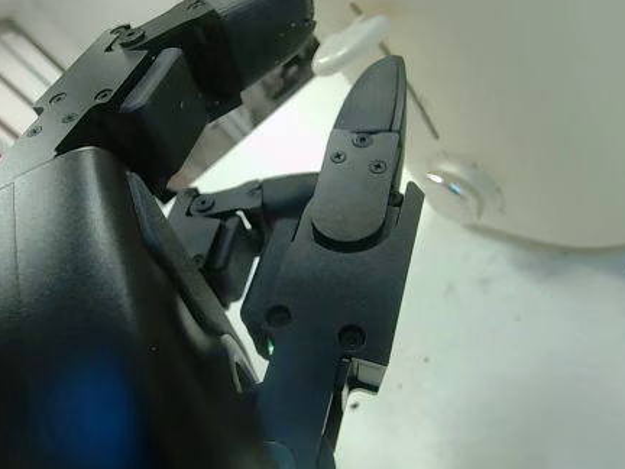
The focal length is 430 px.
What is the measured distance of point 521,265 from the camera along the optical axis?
20.6cm

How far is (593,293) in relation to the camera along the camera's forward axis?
17.7 cm

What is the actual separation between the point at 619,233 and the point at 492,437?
0.088 metres

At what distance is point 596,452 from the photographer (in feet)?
0.458

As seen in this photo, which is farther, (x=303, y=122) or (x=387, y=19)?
(x=303, y=122)

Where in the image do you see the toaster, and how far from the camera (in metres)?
(564, 74), 0.137 metres

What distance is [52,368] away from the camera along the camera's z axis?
5.3cm

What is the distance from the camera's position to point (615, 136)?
146mm

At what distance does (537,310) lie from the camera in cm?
18.6

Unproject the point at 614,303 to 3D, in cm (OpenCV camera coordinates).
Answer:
(11.1, 2.6, 17.0)

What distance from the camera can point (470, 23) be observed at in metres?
0.138

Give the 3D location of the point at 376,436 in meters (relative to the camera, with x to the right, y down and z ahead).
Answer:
(0.028, 0.089, 0.187)

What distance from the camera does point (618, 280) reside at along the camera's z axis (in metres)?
0.175

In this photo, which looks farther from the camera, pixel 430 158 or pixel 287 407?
pixel 430 158

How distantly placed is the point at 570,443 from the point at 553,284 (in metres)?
0.067

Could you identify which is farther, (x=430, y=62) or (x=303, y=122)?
(x=303, y=122)

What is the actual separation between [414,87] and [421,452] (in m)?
0.142

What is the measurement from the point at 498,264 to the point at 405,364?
6.4 centimetres
